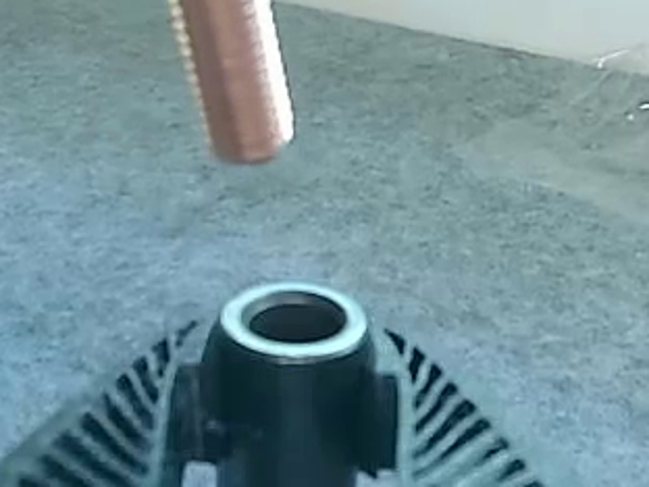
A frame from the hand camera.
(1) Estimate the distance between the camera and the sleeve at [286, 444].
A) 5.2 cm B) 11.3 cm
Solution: B
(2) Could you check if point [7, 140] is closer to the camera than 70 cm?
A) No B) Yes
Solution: B
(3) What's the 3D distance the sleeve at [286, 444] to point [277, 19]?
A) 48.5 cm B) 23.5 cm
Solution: A
